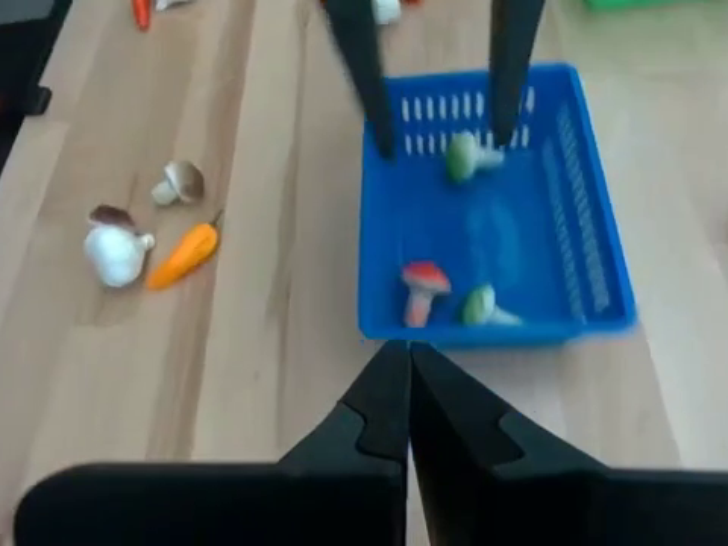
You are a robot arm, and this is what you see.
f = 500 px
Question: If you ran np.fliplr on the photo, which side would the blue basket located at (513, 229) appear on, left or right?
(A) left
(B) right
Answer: (A) left

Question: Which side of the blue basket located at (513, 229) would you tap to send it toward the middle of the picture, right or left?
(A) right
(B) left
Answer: (A) right

